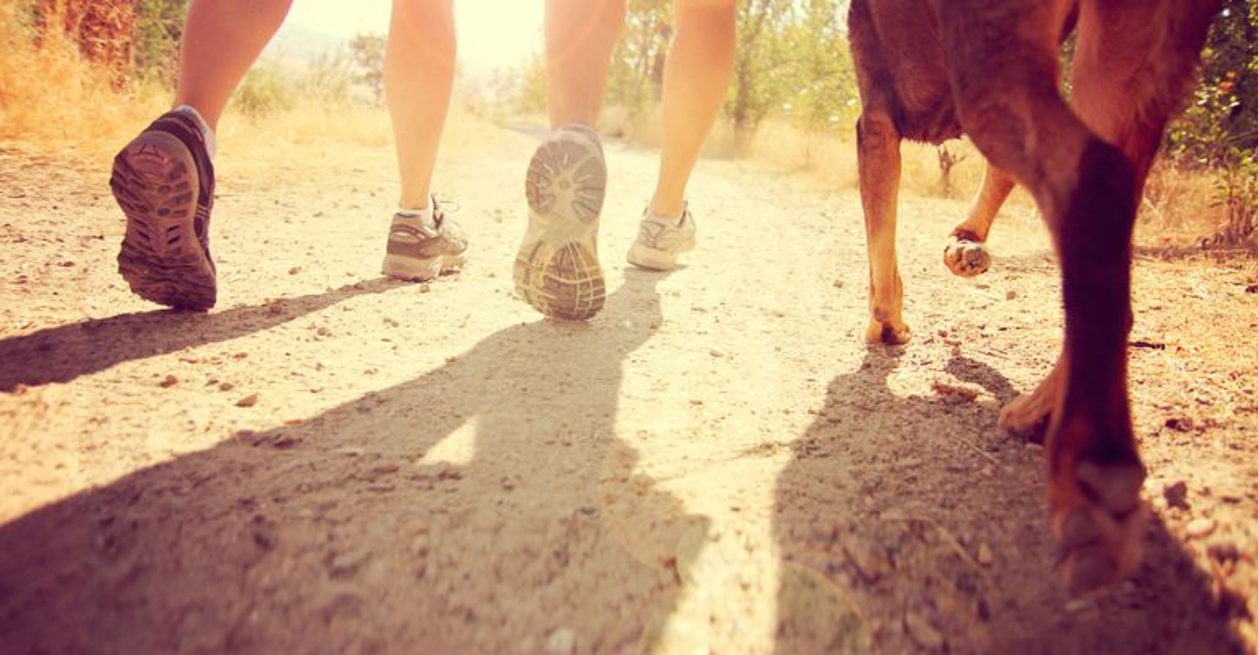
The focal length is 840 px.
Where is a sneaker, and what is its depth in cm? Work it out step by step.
Location: (167, 213)
Endpoints: (162, 115), (172, 307)
Span in the image = sqrt((172 - 162)**2 + (307 - 115)**2) = 192 px
True span ~ 25.2 cm
Distance = focal length * true span / span in the image = 840 * 25.2 / 192 = 110.2 cm
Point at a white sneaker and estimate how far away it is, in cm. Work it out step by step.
Location: (564, 226)
Endpoints: (557, 316), (570, 126)
Span in the image = sqrt((570 - 557)**2 + (316 - 126)**2) = 190 px
True span ~ 26.8 cm
Distance = focal length * true span / span in the image = 840 * 26.8 / 190 = 118.5 cm
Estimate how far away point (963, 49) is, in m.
0.779
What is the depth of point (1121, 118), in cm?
87.8
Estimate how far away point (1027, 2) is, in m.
0.750
